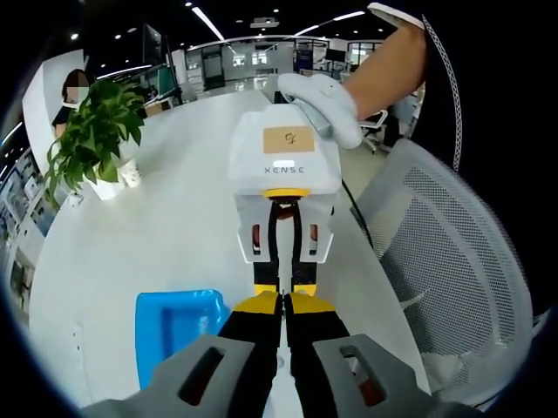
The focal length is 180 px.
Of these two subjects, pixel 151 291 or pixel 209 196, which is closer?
pixel 151 291

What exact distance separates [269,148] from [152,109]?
2.99m

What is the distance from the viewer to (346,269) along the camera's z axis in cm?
24.5

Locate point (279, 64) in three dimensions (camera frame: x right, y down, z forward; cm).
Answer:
(-9.8, -424.7, 413.3)

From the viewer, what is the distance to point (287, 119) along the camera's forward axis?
0.293 ft

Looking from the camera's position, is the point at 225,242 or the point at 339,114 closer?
the point at 339,114

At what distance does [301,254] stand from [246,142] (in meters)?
0.11

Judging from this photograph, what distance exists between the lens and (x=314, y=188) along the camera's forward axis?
9.3 centimetres

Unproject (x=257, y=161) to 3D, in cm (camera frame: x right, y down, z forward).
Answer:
(-1.2, -2.3, 8.7)

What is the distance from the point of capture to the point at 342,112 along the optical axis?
8.4 centimetres

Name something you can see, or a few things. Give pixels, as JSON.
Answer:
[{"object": "mesh office chair", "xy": [453, 279]}]

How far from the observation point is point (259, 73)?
431.7 centimetres

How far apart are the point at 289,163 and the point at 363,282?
0.22 metres

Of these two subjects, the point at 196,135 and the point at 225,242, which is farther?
the point at 196,135

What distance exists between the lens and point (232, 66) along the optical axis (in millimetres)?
4073

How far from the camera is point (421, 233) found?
0.22 metres

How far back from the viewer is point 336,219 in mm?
311

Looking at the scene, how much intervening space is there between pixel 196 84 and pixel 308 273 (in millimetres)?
6037
